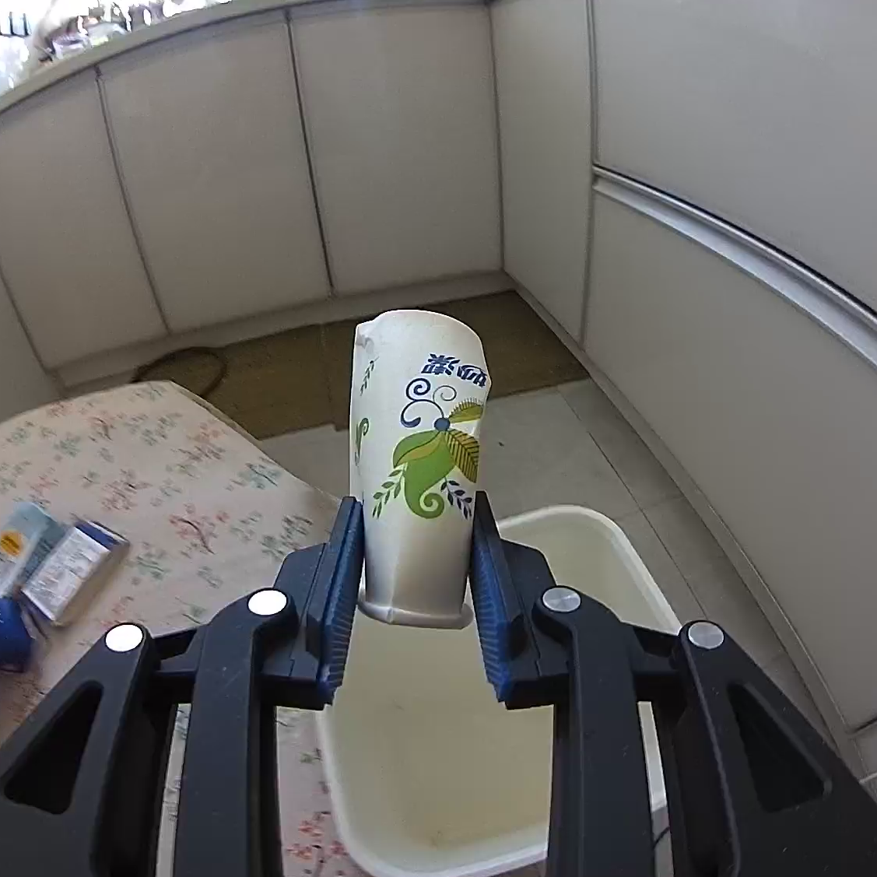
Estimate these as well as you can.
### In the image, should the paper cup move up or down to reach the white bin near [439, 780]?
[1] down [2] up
[1]

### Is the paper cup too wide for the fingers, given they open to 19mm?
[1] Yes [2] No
[1]

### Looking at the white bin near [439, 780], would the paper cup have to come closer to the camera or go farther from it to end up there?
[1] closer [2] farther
[2]

